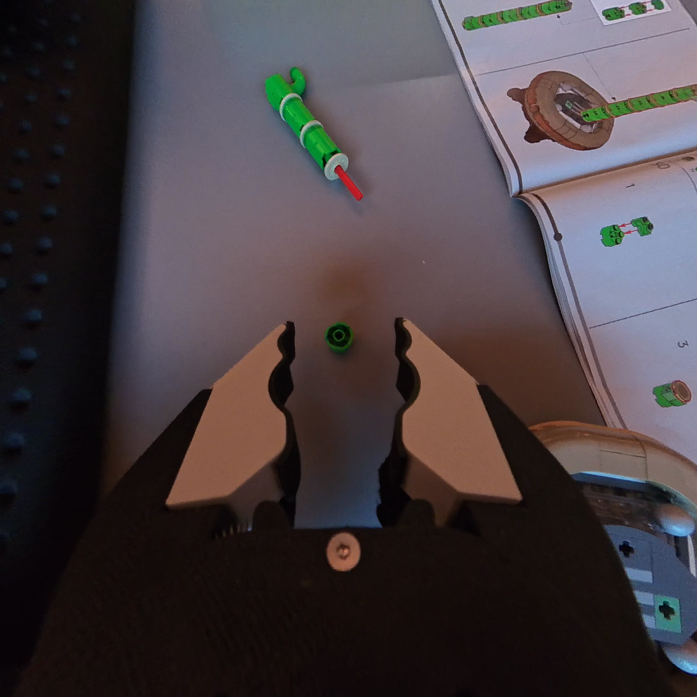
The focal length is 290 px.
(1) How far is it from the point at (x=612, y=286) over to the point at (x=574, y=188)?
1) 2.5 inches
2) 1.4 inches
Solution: 1
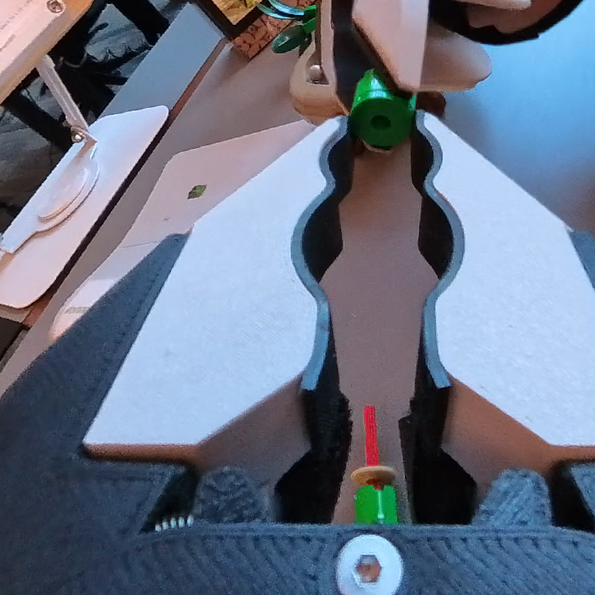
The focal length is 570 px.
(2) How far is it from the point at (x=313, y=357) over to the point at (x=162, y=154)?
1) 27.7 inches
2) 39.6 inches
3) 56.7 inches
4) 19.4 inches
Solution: 4
